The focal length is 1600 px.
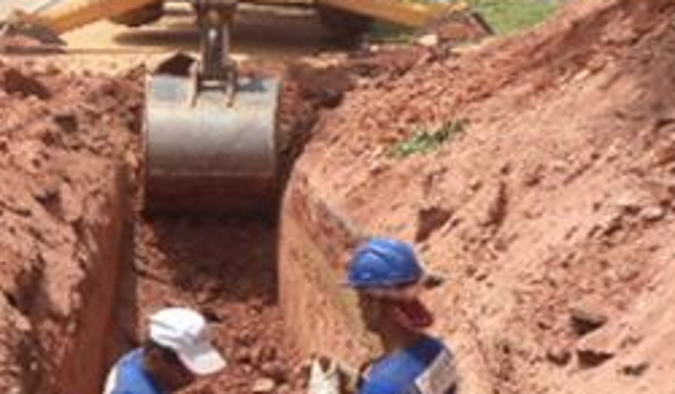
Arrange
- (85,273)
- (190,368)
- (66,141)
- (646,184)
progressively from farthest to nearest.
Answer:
(66,141) → (85,273) → (646,184) → (190,368)

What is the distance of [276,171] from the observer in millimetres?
9440

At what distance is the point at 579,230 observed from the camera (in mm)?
6641

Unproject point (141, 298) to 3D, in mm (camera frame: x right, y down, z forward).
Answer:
(-1201, 623, 9809)

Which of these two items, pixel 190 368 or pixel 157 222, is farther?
pixel 157 222

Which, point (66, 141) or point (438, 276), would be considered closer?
point (438, 276)

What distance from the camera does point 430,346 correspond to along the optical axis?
5387mm

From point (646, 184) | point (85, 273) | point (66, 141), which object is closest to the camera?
point (646, 184)

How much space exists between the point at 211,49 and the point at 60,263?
81.8 inches

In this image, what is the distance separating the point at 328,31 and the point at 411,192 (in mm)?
5707

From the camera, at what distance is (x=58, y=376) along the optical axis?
7.14 meters

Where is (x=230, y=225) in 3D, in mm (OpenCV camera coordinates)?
(-670, 179, 10068)

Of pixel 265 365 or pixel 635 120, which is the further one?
pixel 265 365

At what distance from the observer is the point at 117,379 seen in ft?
17.5

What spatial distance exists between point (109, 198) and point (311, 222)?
1279 millimetres

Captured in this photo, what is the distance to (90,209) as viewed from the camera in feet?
29.1

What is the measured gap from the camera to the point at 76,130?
9829 mm

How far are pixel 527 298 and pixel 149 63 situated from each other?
5812 mm

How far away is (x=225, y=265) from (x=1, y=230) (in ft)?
8.67

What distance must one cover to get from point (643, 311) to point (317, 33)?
27.7ft

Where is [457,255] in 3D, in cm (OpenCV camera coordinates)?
(54, 26, 733)

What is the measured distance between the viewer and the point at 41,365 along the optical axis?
22.4 ft

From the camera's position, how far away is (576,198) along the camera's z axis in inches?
272
